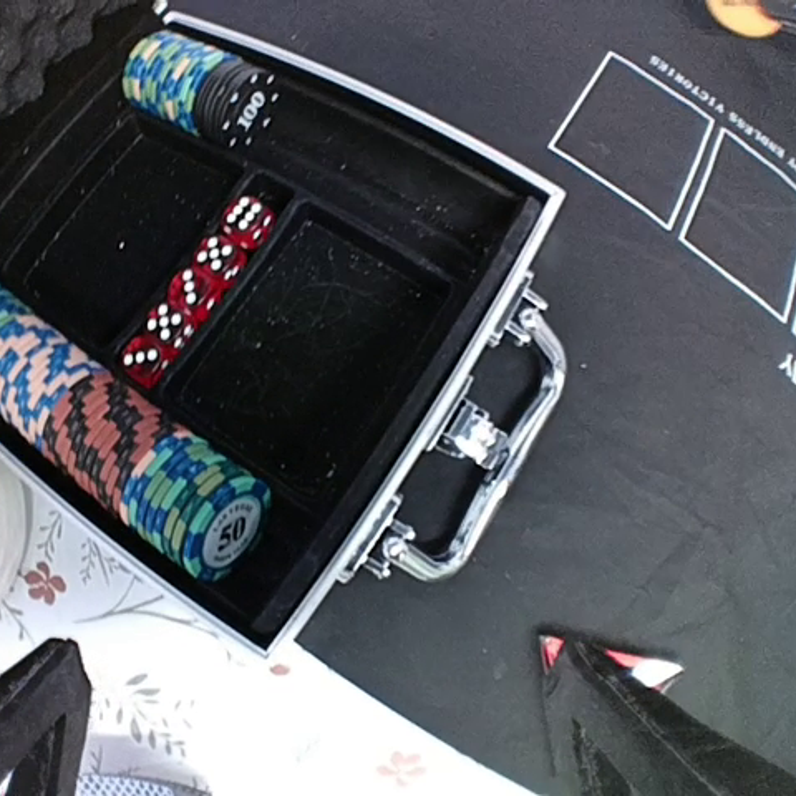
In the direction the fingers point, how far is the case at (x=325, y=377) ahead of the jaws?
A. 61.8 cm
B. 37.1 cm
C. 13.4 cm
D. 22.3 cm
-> C. 13.4 cm
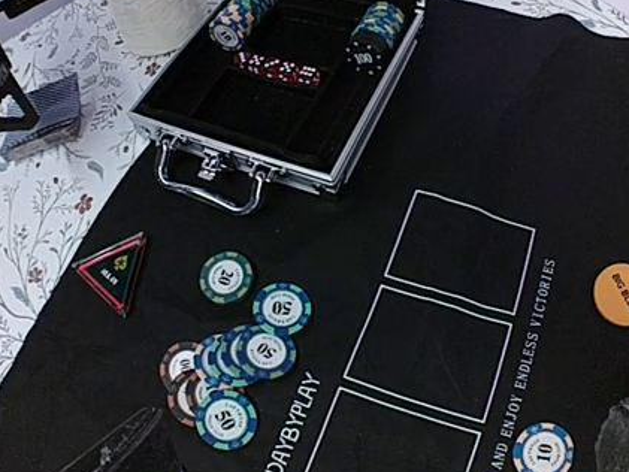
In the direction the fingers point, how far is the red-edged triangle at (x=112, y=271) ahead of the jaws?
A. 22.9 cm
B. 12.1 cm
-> A. 22.9 cm
